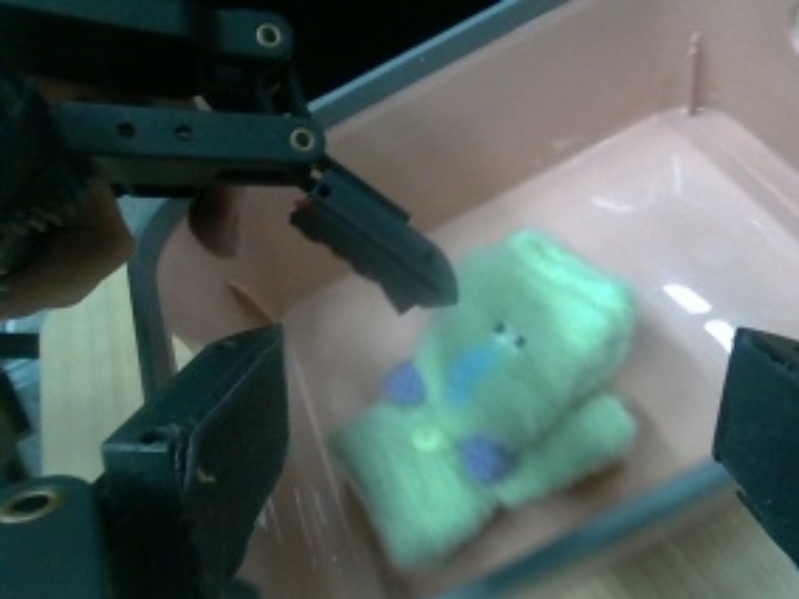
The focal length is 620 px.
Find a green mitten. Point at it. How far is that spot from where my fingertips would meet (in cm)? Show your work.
Where the fingertips would meet: pixel (490, 374), depth ≈ 11.2 cm
Green mitten: pixel (495, 425), depth ≈ 19.5 cm
Forward = object depth - fingertip depth = 19.5 - 11.2 = 8.3 cm
Right of the fingertips ≈ 0.8 cm
Down from the fingertips ≈ 2.1 cm
Distance = √(forward² + right² + down²) = √(8.3² + 0.8² + 2.1²) = 8.6 cm
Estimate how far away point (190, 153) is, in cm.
12.2
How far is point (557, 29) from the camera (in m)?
0.248
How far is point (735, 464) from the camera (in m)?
0.093
